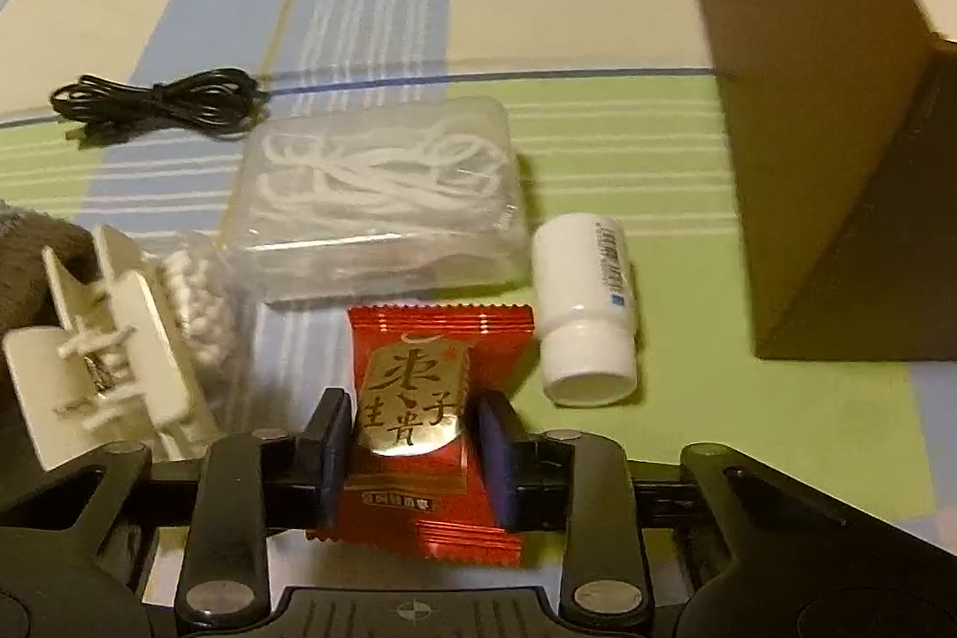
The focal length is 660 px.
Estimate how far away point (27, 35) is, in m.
0.320
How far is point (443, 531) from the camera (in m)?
0.121
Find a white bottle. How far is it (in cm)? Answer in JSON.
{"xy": [579, 252], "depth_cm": 16.9}
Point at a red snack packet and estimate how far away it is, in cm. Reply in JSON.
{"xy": [412, 495], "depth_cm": 12.3}
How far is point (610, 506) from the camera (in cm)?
7.5
